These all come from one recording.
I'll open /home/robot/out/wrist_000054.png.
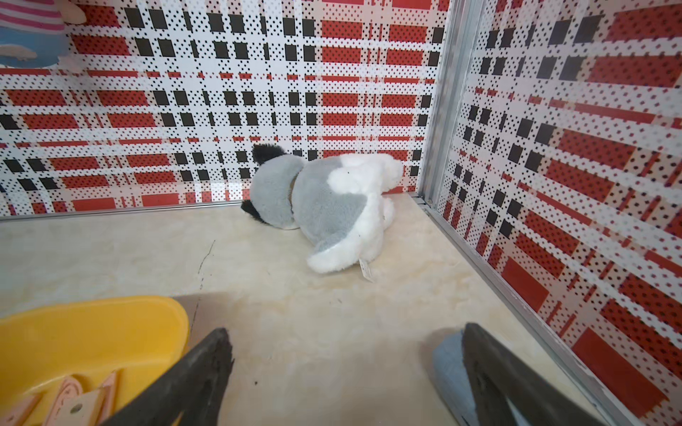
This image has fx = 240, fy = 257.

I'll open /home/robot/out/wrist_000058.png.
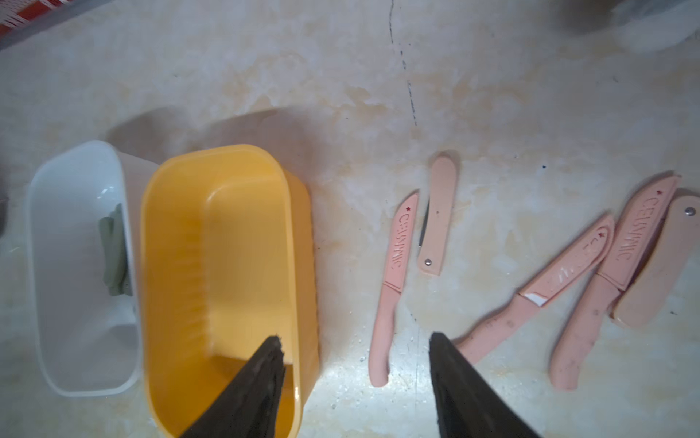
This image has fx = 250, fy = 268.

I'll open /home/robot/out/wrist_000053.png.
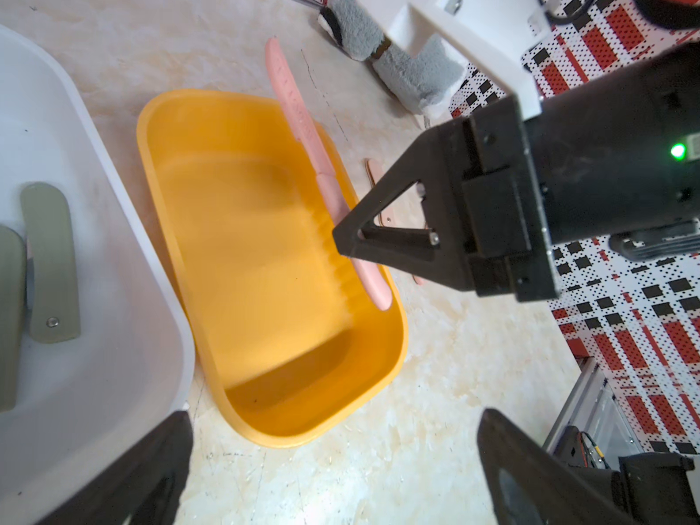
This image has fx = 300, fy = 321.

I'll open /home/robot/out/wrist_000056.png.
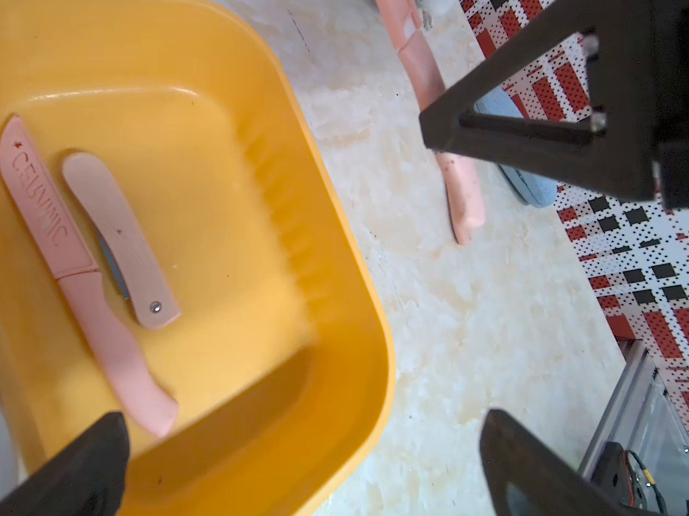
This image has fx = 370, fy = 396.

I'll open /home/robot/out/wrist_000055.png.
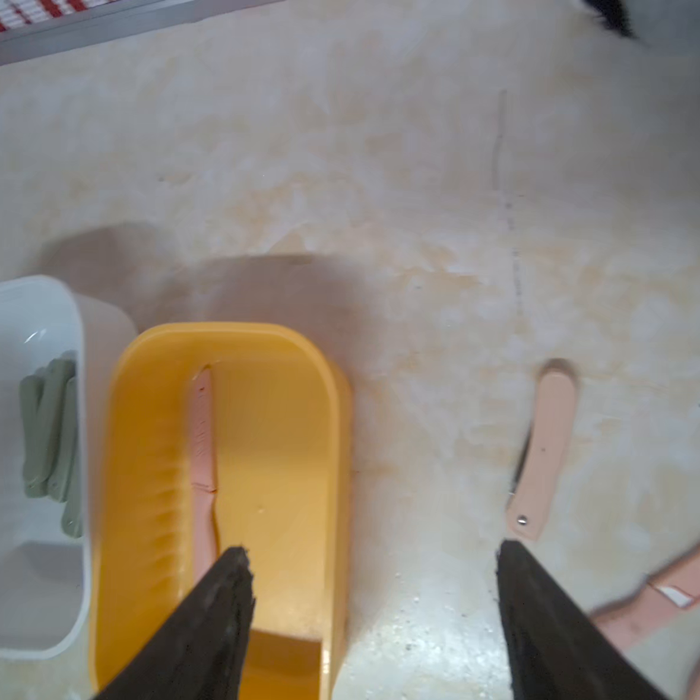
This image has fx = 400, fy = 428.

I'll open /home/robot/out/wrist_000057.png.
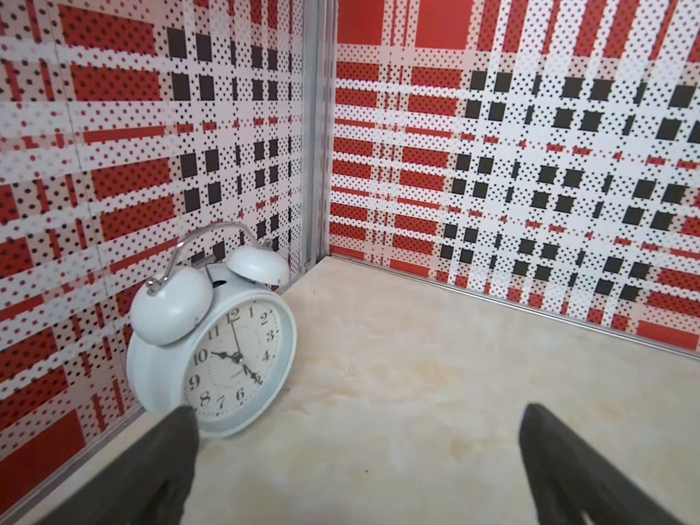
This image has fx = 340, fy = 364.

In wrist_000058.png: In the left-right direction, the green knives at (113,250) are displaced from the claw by 0.320 meters left.
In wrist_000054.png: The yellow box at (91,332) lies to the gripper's left.
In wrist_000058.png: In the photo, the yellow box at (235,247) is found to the left of the gripper.
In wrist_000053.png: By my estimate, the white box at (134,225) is 0.167 meters from the camera.
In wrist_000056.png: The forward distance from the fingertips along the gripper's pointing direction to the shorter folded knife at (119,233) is 0.115 meters.
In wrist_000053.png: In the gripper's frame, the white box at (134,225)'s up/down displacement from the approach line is 0.027 meters up.
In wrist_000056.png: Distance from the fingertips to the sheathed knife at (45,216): 0.168 meters.
